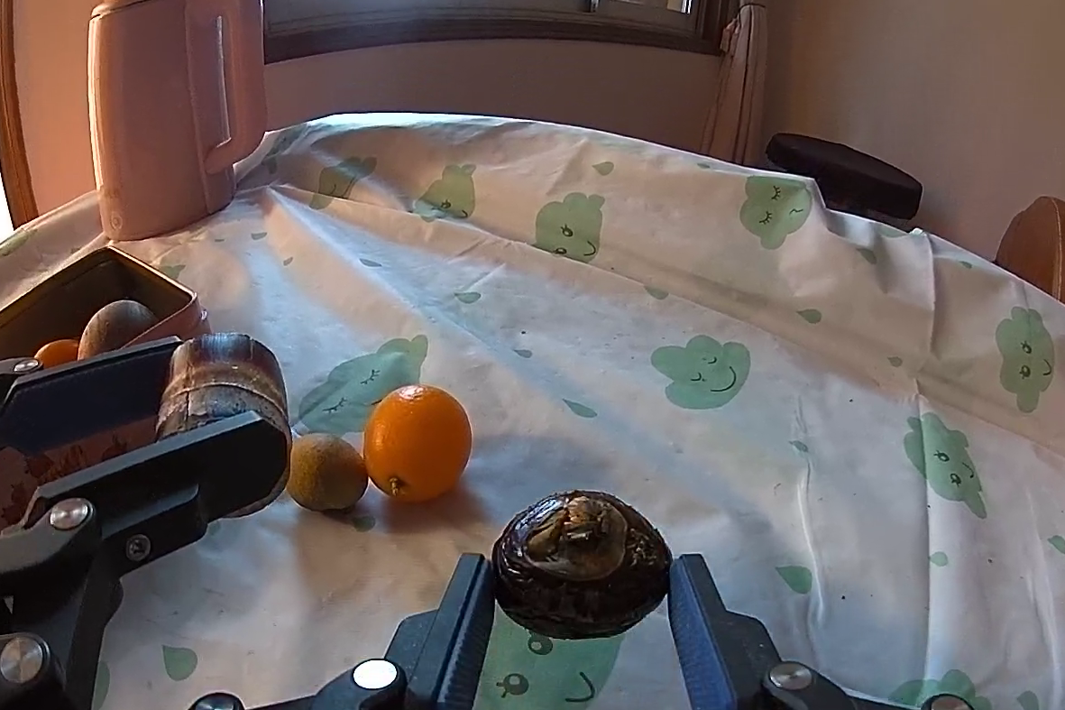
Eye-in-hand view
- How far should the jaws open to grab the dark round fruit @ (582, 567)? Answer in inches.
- 1.5 in
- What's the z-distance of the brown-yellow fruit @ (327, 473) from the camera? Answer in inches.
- 6.2 in
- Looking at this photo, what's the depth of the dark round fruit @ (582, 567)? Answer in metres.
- 0.113 m
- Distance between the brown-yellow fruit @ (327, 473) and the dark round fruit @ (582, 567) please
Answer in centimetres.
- 9.2 cm
